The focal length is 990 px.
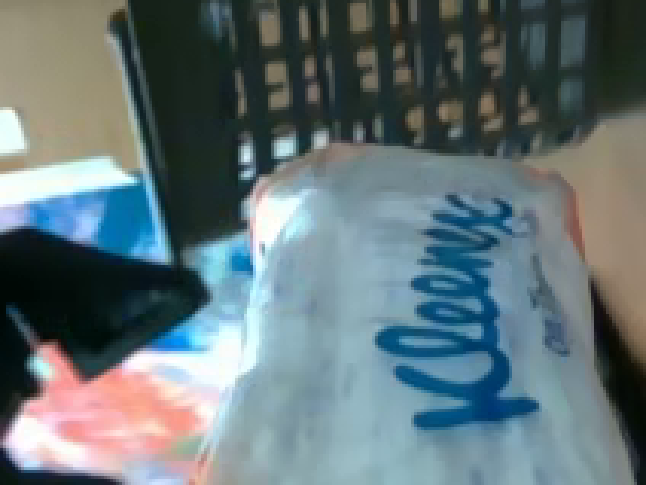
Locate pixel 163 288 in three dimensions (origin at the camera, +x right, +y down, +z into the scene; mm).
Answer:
(-59, 16, 380)

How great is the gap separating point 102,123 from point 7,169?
0.11 m

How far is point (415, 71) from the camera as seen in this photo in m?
0.50

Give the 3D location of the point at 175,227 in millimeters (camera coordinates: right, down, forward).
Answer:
(-75, -9, 519)

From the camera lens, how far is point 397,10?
48.2 centimetres

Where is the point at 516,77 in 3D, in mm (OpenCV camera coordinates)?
(103, -88, 516)

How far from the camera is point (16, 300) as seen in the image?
0.38m

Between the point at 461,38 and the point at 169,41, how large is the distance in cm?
14.6

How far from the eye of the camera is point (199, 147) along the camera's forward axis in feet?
1.63

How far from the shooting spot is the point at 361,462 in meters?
0.07

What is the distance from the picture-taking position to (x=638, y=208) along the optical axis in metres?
0.60

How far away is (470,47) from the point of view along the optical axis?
50.0 centimetres

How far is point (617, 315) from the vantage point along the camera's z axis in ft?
2.24

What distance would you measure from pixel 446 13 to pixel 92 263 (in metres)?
0.22

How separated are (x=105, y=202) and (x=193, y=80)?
664 mm

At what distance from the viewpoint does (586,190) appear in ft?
2.31
